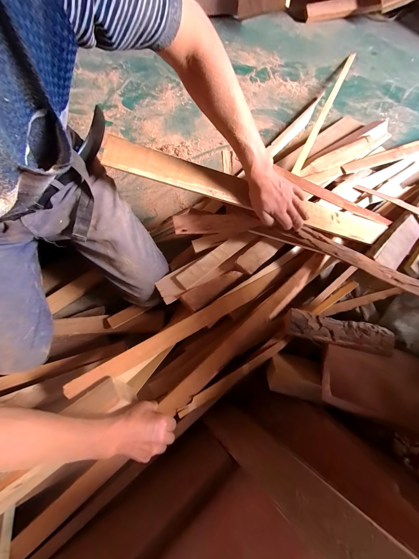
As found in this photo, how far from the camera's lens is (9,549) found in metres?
0.437

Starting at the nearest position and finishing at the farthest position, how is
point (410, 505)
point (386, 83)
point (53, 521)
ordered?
point (410, 505) → point (53, 521) → point (386, 83)

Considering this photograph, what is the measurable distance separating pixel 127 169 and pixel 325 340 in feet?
1.986

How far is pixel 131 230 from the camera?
1.660 ft

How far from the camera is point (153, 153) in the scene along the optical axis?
45.3 cm

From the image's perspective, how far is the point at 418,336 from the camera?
0.587 metres

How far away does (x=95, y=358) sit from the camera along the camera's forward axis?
55.2 cm

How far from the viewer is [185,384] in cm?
50.9

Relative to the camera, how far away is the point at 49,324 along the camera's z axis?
0.531m

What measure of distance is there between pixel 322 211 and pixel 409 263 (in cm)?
29.7

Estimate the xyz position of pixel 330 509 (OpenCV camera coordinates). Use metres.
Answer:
(0.173, 0.328, 0.310)

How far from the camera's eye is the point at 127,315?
0.594 metres

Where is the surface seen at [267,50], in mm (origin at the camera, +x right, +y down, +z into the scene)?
(254, -1001, 951)

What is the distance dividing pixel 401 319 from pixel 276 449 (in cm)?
47.1

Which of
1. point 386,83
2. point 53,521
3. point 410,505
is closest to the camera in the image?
point 410,505

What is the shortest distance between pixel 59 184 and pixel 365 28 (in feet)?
4.828

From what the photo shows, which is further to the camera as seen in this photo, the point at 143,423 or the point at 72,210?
the point at 72,210

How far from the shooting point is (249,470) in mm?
399

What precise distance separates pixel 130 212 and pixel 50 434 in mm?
436

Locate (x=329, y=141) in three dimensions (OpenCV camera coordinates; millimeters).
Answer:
(418, -482, 759)

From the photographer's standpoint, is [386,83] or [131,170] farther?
[386,83]

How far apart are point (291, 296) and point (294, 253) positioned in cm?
12.6

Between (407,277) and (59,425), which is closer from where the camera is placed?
(59,425)
